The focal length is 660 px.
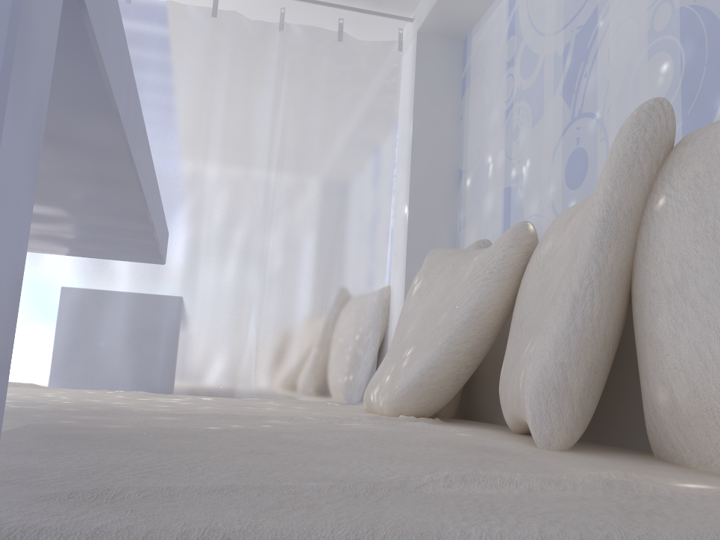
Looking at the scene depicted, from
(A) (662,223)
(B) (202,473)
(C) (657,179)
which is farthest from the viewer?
(C) (657,179)

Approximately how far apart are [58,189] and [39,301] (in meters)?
1.67

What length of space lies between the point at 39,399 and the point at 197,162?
1246 mm

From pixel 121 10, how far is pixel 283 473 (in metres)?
2.36

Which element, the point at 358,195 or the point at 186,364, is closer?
the point at 186,364

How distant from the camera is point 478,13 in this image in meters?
2.51

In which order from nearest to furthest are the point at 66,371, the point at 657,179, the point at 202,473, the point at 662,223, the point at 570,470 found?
the point at 202,473 → the point at 570,470 → the point at 662,223 → the point at 657,179 → the point at 66,371

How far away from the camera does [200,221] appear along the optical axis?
2.44 m

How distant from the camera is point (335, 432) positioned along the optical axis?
2.93 ft

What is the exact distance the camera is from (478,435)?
102 cm

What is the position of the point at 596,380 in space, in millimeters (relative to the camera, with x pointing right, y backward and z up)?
(328, -916, -153)

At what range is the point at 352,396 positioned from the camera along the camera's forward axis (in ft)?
8.12

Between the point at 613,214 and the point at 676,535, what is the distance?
60 cm

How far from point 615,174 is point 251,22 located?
2011 millimetres

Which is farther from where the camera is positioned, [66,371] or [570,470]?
[66,371]

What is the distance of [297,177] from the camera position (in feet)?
8.27

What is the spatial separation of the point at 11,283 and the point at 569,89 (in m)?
1.78

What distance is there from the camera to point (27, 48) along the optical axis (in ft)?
0.93

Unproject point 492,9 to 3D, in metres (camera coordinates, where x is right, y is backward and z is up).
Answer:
(0.49, -2.45, 0.96)

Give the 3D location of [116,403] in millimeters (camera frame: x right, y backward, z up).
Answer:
(-535, -1455, -295)

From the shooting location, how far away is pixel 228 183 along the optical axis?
246 centimetres

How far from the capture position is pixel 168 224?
2.41 meters
